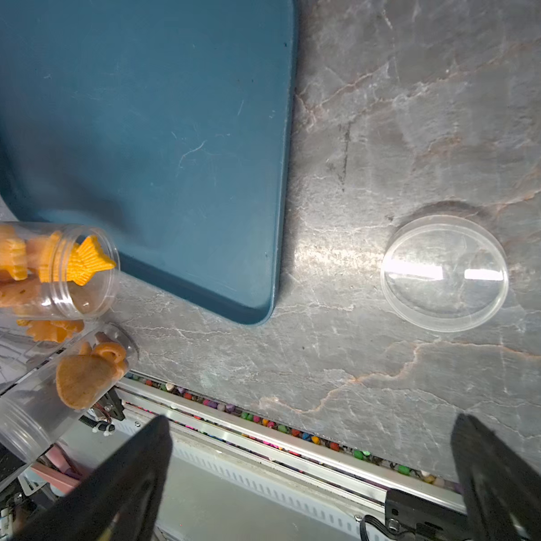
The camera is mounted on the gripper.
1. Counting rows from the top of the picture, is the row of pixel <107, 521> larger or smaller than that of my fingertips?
The row number is larger for pixel <107, 521>.
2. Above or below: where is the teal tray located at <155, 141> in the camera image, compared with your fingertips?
In the camera image, the teal tray located at <155, 141> is above the fingertips.
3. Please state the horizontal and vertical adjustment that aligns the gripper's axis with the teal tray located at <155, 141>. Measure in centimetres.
To face the teal tray located at <155, 141> head-on, the hand should translate 11.0 centimetres to the left and 6.4 centimetres up.
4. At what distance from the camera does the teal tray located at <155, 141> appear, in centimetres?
The teal tray located at <155, 141> appears at a camera distance of 21.0 centimetres.
